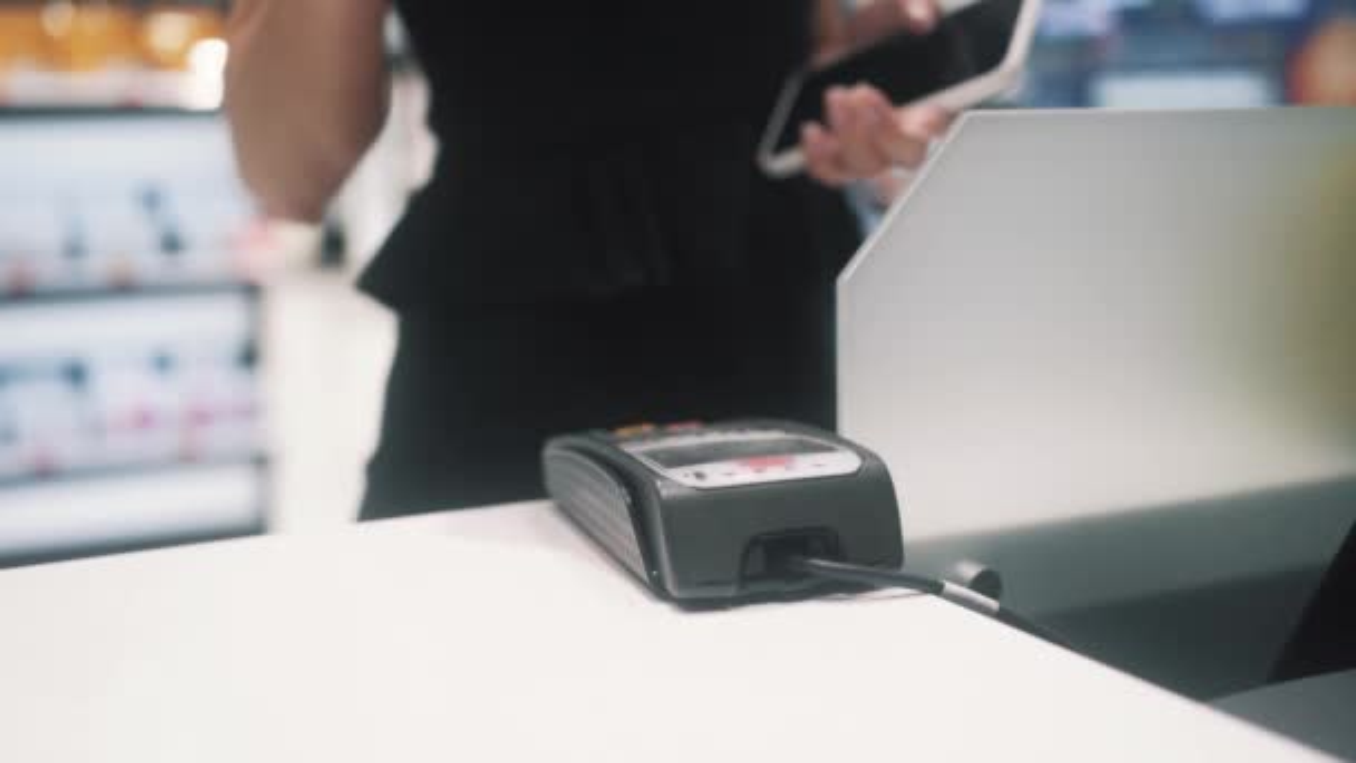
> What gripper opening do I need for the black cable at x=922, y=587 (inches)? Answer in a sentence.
The width across the black cable at x=922, y=587 works out to 0.2 inches.
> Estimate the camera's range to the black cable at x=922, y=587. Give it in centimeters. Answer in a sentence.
Seen from the camera, the black cable at x=922, y=587 lies at a depth of 53.1 centimeters.
